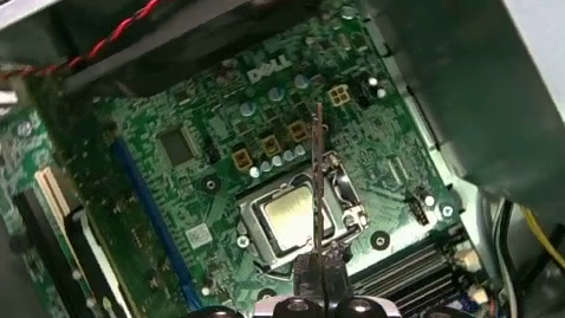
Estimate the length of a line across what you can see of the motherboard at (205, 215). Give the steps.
Real span ≈ 24.6 cm
Opposite edges: (29, 271), (425, 147)
Span in pixels = √((425 − 29)² + (271 − 147)²) = 415 px
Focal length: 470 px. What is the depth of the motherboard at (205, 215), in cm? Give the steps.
Depth = focal length × real span / span in pixels = 470 × 24.6 / 415 = 27.9 cm
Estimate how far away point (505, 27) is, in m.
0.147
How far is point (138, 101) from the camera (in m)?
0.278
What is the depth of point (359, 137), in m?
0.281
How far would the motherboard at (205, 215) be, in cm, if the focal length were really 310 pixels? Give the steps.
Depth = focal length × real span / span in pixels = 310 × 24.6 / 415 = 18.4 cm
